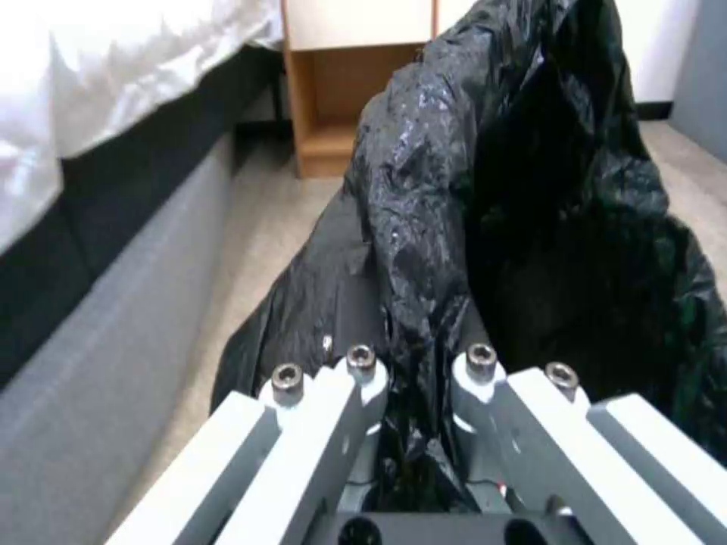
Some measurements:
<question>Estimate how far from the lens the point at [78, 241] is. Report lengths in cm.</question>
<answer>The camera is 41.4 cm from the point at [78, 241].</answer>
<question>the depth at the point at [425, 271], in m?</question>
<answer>Estimated at 0.109 m.</answer>
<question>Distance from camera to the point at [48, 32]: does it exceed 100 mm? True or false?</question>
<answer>True.</answer>
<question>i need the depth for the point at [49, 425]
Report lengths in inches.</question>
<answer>The point at [49, 425] sits about 13.6 in away.</answer>
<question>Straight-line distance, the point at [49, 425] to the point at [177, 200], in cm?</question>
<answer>Looks like 32.9 cm.</answer>
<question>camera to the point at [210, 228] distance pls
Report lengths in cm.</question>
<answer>72.9 cm from the camera.</answer>
